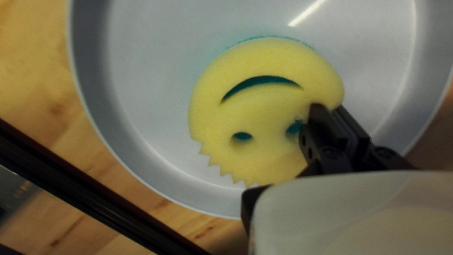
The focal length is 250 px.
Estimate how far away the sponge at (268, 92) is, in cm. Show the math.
Real size ≈ 10.0 cm
Opposite edges: (222, 175), (297, 41)
Size in the image = √((297 - 222)² + (175 - 41)²) = 154 px
Distance from the camera = focal length × real size / size in the image = 250 × 10.0 / 154 = 16.2 cm
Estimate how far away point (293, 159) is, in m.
0.169
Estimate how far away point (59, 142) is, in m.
0.213
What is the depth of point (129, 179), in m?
0.235
